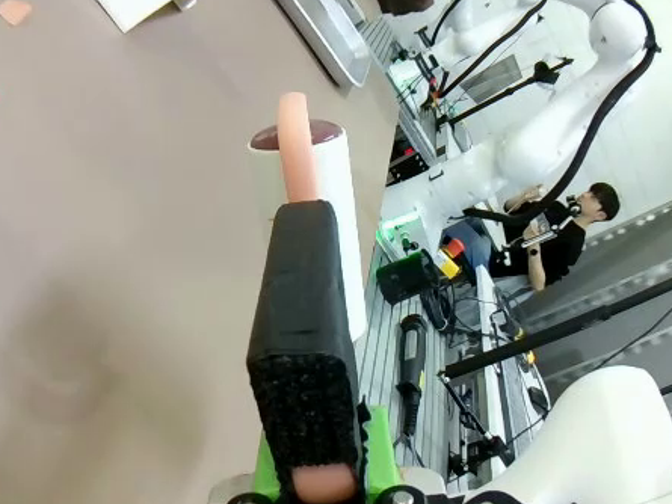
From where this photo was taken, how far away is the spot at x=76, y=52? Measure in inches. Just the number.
13.3

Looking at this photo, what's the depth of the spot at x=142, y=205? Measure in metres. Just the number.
0.340

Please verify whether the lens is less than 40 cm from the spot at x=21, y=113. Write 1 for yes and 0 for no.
1

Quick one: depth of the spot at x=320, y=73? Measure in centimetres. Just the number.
80.4

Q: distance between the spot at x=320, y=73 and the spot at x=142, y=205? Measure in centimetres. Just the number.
53.3

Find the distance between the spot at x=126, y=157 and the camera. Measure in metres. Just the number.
0.345

